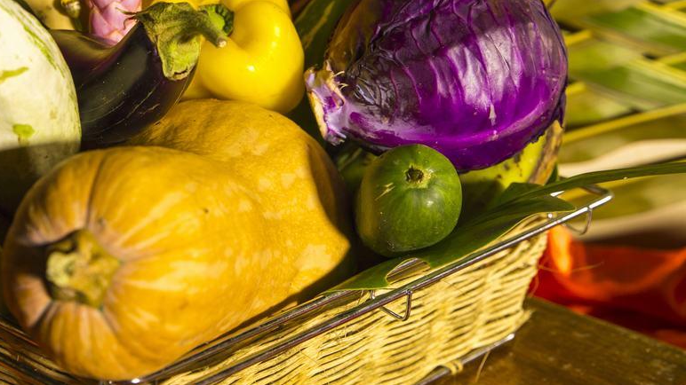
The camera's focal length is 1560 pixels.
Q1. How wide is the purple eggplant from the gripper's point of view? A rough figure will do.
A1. That'd be about 7 cm.

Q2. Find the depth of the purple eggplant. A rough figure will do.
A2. Roughly 89 cm from the viewpoint.

